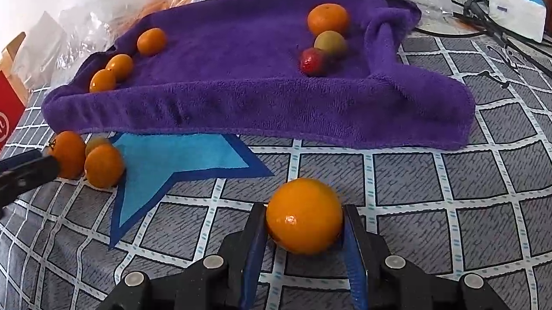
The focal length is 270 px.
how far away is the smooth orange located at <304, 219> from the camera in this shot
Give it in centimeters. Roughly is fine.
10 cm
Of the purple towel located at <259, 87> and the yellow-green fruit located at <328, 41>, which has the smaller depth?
the purple towel
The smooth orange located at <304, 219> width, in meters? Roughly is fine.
0.03 m
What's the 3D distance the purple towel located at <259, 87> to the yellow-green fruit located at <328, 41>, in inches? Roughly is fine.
3 in
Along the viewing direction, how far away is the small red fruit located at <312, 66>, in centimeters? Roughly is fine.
19 cm
